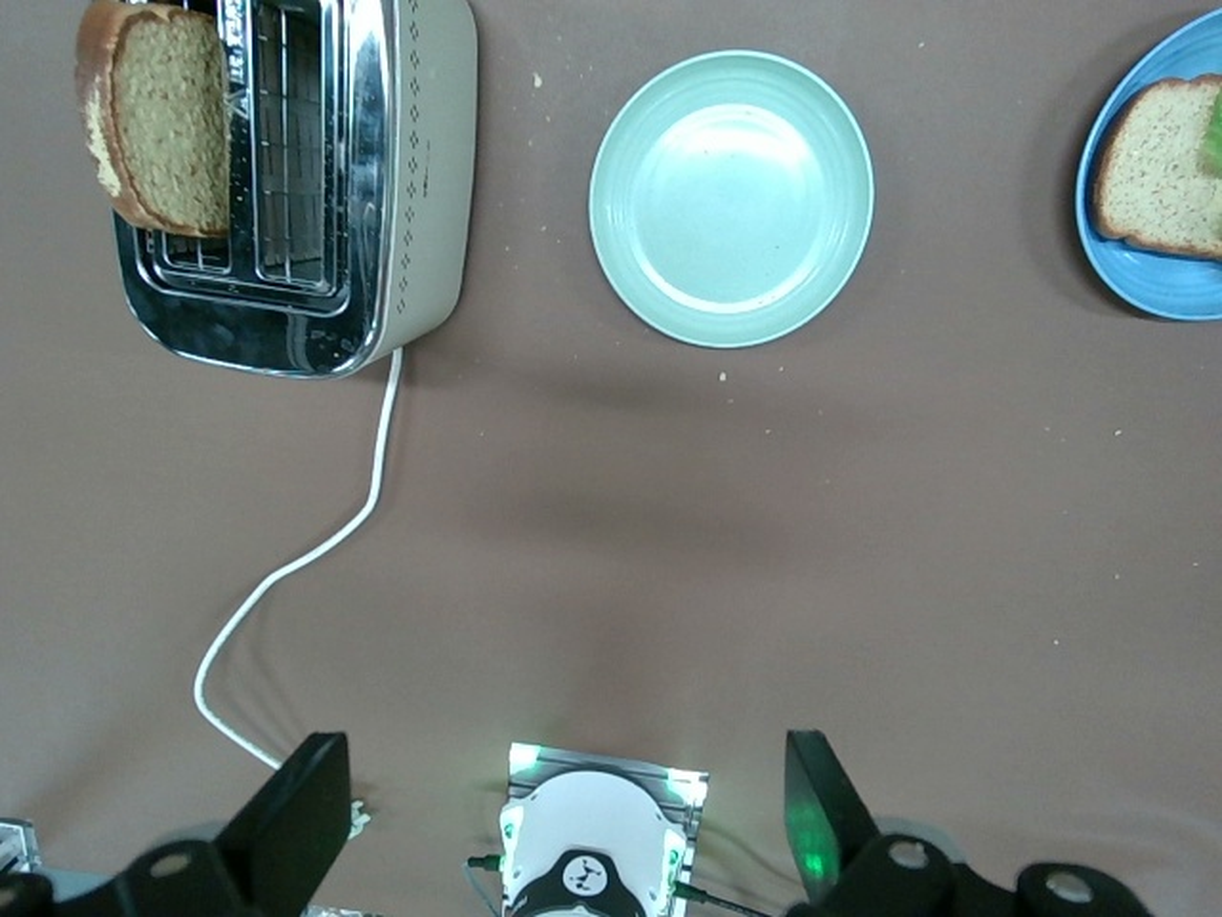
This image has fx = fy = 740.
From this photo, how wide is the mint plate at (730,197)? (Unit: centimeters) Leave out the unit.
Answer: 19.9
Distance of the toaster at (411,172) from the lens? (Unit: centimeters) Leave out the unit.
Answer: 40.8
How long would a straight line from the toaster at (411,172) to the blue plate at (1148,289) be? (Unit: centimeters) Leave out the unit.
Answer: 51.3
